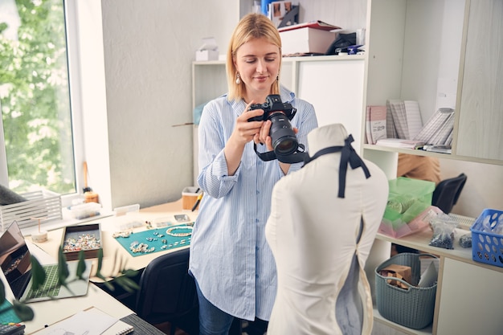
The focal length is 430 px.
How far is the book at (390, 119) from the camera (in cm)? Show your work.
Edges: (389, 100), (390, 138)
Actual size ≈ 17.9 cm
Size in pixels = √((390 - 389)² + (138 - 100)²) = 38 px
Depth = focal length · actual size / size in pixels = 430 · 17.9 / 38 = 202.6 cm
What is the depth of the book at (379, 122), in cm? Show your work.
Edges: (375, 105), (375, 143)
Actual size ≈ 17.4 cm
Size in pixels = 143 - 105 = 38 px
Depth = focal length · actual size / size in pixels = 430 · 17.4 / 38 = 196.9 cm
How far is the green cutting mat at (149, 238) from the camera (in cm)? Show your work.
Edges: (116, 240), (192, 224)
Actual size ≈ 38.1 cm
Size in pixels = √((192 - 116)² + (240 - 224)²) = 78 px
Depth = focal length · actual size / size in pixels = 430 · 38.1 / 78 = 210.0 cm
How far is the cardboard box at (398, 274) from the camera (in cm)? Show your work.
Edges: (378, 271), (412, 277)
Actual size ≈ 15.6 cm
Size in pixels = √((412 - 378)² + (277 - 271)²) = 35 px
Depth = focal length · actual size / size in pixels = 430 · 15.6 / 35 = 191.7 cm
